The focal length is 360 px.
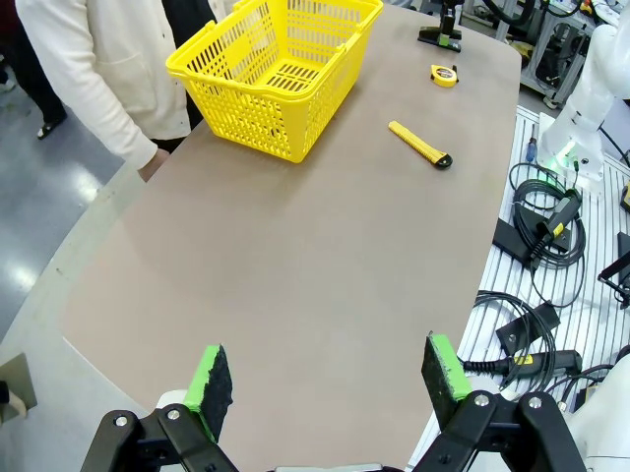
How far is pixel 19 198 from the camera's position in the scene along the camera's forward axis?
1734mm

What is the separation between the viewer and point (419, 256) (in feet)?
1.750

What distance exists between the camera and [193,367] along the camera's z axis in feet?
1.514

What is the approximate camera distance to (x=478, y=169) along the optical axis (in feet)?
2.006

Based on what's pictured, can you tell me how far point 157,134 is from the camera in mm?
774

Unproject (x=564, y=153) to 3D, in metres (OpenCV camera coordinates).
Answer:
(0.668, -0.228, 0.762)

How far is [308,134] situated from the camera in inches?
21.83

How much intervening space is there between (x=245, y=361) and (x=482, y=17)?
3.544 meters

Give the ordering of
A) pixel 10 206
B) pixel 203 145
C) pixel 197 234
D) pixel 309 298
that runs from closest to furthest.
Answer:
1. pixel 309 298
2. pixel 197 234
3. pixel 203 145
4. pixel 10 206

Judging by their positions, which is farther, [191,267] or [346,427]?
[191,267]

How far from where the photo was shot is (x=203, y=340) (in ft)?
1.574

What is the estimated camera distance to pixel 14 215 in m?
1.671

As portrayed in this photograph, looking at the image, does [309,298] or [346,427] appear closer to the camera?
[346,427]

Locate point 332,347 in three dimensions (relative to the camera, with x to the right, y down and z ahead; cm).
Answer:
(2.6, 14.8, 47.4)

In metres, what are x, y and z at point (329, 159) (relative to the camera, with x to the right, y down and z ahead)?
(0.028, -0.142, 0.621)

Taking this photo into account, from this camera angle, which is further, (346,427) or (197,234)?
(197,234)

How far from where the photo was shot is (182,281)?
0.521 metres

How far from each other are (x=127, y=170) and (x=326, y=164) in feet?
5.091

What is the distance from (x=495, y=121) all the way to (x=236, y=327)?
65.9 centimetres

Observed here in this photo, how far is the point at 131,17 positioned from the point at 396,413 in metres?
0.784

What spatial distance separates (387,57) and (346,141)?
1.018 feet

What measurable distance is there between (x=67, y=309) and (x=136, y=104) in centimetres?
44.6

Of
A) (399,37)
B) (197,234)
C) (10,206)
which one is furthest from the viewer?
(10,206)
